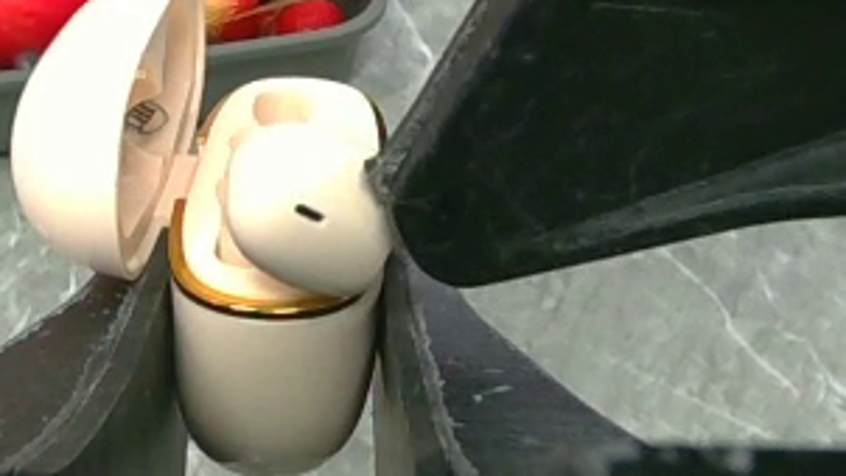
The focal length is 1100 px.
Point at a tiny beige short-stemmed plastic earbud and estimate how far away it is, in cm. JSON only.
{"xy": [301, 214], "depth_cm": 10.0}
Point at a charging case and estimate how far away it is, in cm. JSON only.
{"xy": [121, 172], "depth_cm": 10.9}
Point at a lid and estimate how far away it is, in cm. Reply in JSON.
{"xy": [107, 105], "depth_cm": 10.6}
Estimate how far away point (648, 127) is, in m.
0.09
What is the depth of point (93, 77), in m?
0.11
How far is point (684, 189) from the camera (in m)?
0.09
